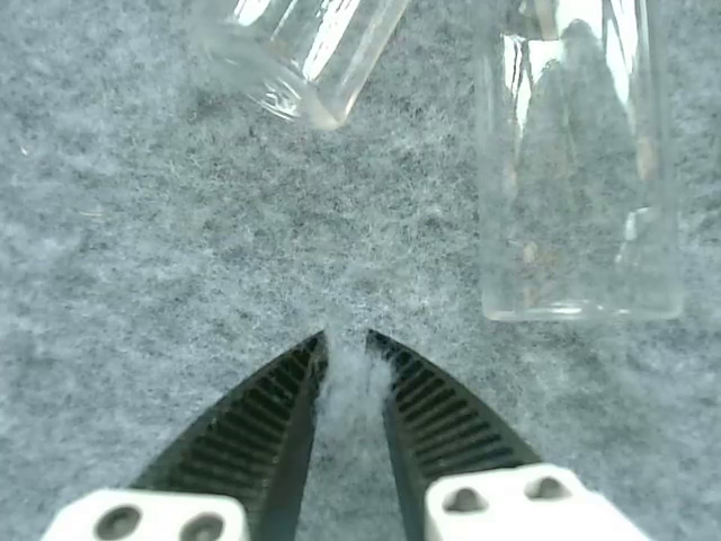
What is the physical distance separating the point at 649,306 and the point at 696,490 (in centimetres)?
4.9

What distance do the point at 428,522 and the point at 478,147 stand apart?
95mm

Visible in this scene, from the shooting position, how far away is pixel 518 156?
137mm

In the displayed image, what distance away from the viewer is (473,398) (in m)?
0.106

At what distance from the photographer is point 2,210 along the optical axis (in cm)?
13.6

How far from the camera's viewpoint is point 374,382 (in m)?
0.129

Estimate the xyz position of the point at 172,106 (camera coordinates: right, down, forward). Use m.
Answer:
(-0.050, -0.044, 0.138)

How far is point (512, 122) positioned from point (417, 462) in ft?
0.304

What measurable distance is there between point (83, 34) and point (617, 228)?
0.153 meters

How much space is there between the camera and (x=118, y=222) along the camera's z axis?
0.136m

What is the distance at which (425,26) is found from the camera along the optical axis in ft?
0.457

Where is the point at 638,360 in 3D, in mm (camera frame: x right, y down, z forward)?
(73, 24, 134)

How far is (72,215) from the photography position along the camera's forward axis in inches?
5.35

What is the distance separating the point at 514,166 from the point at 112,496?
116mm

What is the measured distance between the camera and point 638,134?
5.41 inches

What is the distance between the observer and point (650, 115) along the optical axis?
13.8 centimetres

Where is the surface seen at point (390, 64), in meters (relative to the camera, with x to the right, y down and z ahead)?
(0.008, -0.055, 0.139)

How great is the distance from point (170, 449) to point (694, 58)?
6.32 inches
